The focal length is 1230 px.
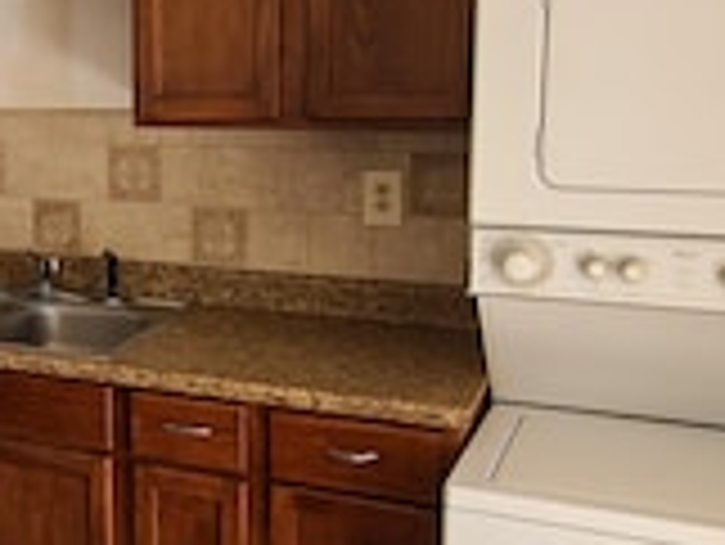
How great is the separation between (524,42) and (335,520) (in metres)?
0.91

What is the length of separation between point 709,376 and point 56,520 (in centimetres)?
125

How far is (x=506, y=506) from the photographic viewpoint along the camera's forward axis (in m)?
2.10

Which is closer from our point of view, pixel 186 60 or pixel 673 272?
pixel 673 272

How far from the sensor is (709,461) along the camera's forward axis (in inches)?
90.8

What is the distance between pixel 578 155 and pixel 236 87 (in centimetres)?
72

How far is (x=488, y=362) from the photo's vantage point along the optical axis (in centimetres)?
248

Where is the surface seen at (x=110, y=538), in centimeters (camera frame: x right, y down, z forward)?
(-52, 56, 255)

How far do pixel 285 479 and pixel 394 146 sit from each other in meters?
0.80

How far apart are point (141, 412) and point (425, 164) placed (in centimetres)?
82

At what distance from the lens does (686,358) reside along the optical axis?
234 centimetres

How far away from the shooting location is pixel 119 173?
9.85 feet

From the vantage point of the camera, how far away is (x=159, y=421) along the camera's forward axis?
2464mm

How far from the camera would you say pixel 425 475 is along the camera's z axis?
234cm

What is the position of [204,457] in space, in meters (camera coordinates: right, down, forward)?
(-0.31, 0.36, 2.45)

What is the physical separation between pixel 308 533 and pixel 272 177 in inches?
34.1

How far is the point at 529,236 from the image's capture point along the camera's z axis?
88.4 inches

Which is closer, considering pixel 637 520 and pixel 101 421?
pixel 637 520

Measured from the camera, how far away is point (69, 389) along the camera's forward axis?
2499 mm

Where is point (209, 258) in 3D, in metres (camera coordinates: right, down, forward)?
(-0.37, -0.03, 2.99)
